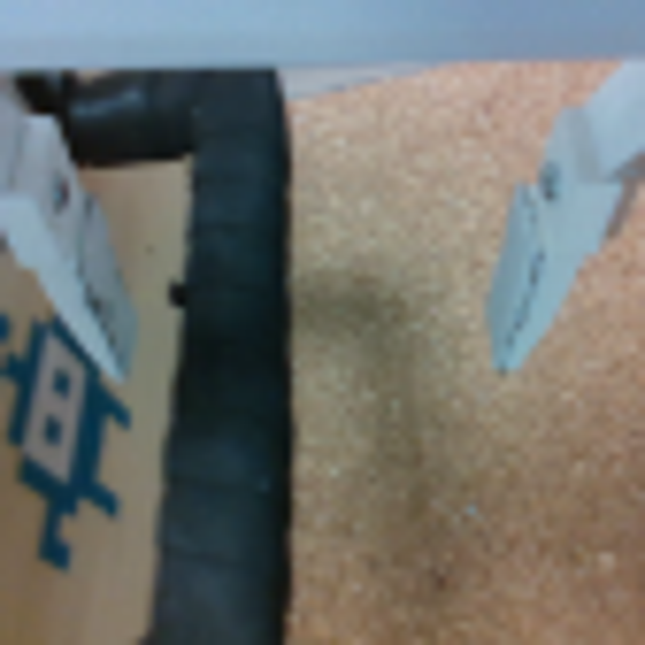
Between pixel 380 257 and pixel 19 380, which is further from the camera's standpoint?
pixel 380 257

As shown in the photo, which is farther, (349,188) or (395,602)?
(349,188)

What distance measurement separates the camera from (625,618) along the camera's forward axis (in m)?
0.285

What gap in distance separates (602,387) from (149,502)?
0.603 feet

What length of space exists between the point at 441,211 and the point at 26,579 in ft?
0.831

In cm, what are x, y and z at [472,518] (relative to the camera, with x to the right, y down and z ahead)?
(5.5, 7.6, 31.4)

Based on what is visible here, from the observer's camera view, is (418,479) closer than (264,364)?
No

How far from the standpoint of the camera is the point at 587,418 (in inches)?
12.80

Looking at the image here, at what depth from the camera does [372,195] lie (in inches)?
16.29

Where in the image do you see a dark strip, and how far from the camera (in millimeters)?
(234,364), 193 millimeters

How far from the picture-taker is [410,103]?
0.442 meters

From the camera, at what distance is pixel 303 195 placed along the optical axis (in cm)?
42.5

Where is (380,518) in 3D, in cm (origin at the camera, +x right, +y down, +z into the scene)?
(2.0, 7.8, 32.3)

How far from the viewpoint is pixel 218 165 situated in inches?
8.66

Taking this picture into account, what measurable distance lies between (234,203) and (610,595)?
0.195 metres

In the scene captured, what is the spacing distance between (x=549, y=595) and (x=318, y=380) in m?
0.131

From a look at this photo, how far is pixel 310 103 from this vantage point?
46.3 centimetres

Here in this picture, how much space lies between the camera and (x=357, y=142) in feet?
1.434
